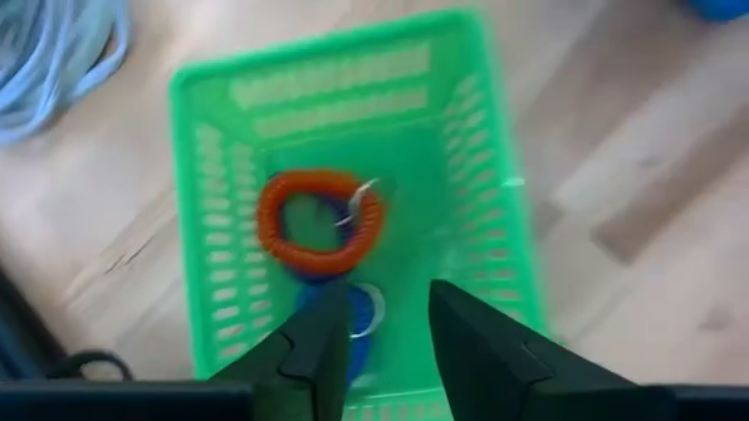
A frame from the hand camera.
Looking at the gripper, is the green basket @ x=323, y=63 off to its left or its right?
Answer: left
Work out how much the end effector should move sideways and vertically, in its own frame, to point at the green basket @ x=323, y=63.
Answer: 0.020 metres left, then 0.062 metres up
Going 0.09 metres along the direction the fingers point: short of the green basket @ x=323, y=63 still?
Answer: no
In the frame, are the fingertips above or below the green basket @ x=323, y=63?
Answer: below
